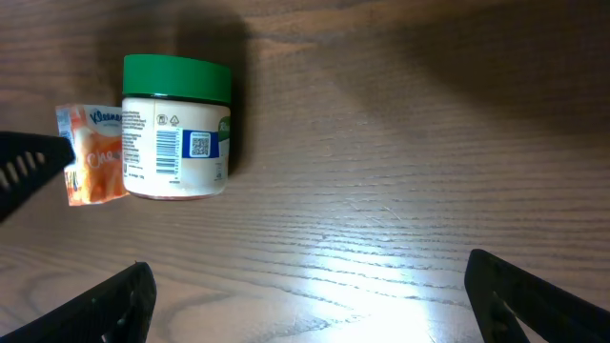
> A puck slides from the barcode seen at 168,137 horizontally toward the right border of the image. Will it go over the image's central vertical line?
yes
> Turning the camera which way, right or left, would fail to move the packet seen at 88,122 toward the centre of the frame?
right
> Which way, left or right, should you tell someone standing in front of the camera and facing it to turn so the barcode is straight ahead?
right
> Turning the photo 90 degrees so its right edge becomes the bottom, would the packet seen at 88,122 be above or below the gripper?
above
